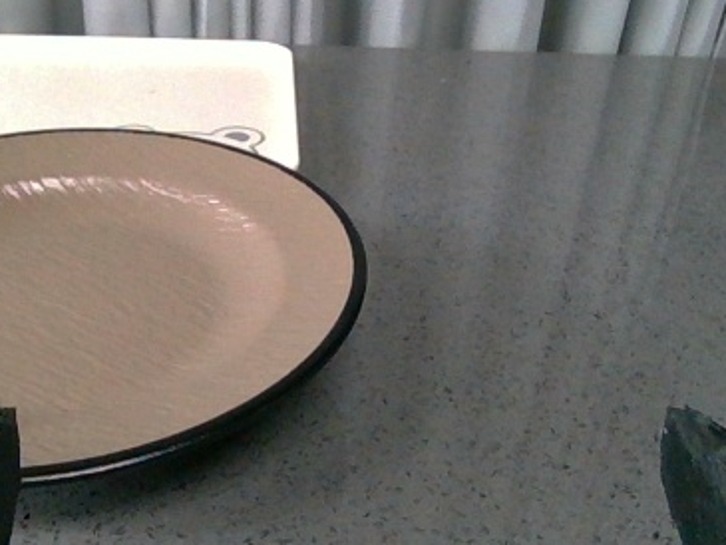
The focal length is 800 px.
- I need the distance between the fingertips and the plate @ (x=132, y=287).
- about 231 millimetres
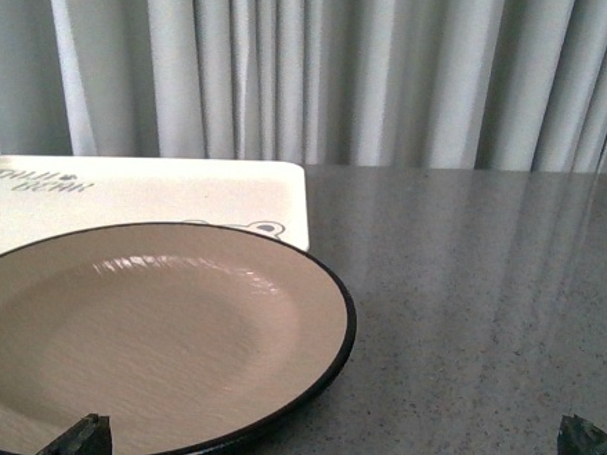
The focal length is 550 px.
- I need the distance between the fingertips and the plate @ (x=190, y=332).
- about 231 millimetres
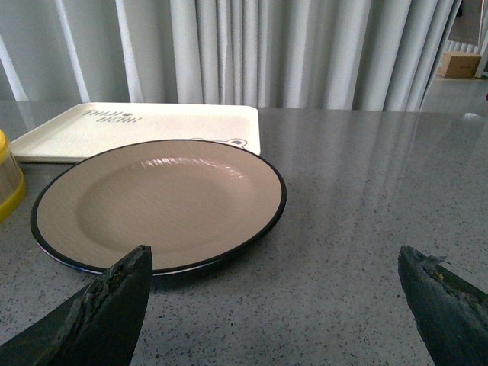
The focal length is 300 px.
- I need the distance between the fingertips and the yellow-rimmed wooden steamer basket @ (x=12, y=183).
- about 353 millimetres
